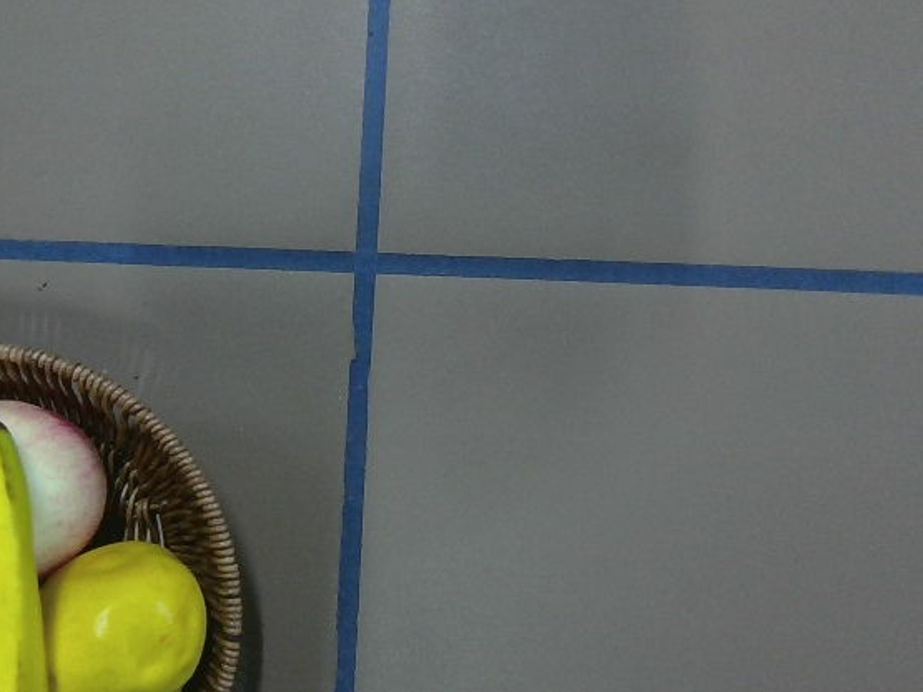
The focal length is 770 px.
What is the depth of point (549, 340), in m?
0.360
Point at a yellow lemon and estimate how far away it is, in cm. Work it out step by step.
Pixel: (122, 606)
Opposite edges: (48, 654), (204, 642)
Size in the image = √((204 - 48)² + (654 - 642)²) = 156 px
Actual size ≈ 5.9 cm
Depth = focal length · actual size / size in the image = 770 · 5.9 / 156 = 29.1 cm
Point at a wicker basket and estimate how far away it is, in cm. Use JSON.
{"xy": [163, 499], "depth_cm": 36.2}
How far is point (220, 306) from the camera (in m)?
0.372
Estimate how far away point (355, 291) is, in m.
0.367
